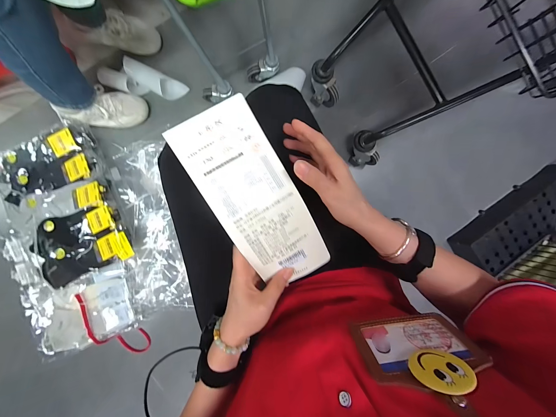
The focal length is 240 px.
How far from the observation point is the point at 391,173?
2.901ft

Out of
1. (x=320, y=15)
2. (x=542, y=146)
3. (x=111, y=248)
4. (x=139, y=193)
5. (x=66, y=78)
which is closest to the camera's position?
(x=66, y=78)

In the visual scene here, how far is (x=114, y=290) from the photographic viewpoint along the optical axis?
70.2 cm

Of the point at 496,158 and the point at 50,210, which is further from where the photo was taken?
the point at 496,158

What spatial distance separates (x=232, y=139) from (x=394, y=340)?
0.821 ft

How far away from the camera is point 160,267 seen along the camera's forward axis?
0.704 metres

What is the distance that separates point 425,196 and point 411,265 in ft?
2.231

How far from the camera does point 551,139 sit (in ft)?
3.062

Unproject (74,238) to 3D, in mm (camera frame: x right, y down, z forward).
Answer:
(-563, 84, 675)

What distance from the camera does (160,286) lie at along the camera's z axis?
0.703 metres

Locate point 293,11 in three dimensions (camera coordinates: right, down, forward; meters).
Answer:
(0.050, -0.633, 0.782)

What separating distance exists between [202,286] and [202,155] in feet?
0.827

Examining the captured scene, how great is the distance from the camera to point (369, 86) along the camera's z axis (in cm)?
84.4

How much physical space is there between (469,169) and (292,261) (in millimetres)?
941

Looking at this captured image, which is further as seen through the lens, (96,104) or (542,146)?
(542,146)

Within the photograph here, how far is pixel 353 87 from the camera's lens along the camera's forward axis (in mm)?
842

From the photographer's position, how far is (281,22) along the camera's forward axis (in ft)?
2.533

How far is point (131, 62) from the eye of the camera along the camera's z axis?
0.714 metres

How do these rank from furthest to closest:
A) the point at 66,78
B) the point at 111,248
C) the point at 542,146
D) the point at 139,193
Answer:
1. the point at 542,146
2. the point at 139,193
3. the point at 111,248
4. the point at 66,78

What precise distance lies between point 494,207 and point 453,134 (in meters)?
0.303

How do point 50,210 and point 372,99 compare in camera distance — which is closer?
point 50,210

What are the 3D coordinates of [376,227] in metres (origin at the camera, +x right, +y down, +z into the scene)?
(0.112, 0.022, 0.276)

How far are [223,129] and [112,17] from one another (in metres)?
0.744
